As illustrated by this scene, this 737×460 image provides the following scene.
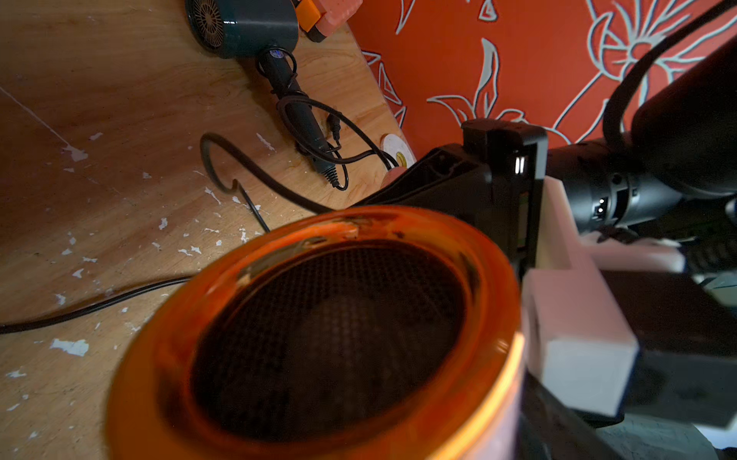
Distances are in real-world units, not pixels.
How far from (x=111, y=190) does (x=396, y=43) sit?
2.094 ft

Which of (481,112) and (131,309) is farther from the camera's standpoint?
(481,112)

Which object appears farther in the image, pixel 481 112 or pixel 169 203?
pixel 481 112

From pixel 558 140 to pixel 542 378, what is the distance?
0.678 m

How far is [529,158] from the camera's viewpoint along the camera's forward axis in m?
0.129

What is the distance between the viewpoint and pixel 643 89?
494 millimetres

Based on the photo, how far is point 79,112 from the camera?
215 mm

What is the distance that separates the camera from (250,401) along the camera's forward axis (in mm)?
61

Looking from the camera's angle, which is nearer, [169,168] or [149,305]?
[149,305]

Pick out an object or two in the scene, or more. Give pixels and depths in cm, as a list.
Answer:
- dark teal dryer (238, 23): 29.3 cm

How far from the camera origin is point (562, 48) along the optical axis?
51.6cm

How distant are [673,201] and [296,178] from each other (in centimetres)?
36.5

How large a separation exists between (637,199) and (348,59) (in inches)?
21.64

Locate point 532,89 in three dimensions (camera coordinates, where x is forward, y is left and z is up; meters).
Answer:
(0.570, -0.352, 0.275)

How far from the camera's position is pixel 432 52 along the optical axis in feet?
2.023

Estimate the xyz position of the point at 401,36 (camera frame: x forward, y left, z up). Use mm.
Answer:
(628, -69, 424)

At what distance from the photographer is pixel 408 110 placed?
70.8cm

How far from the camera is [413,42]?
2.044 ft
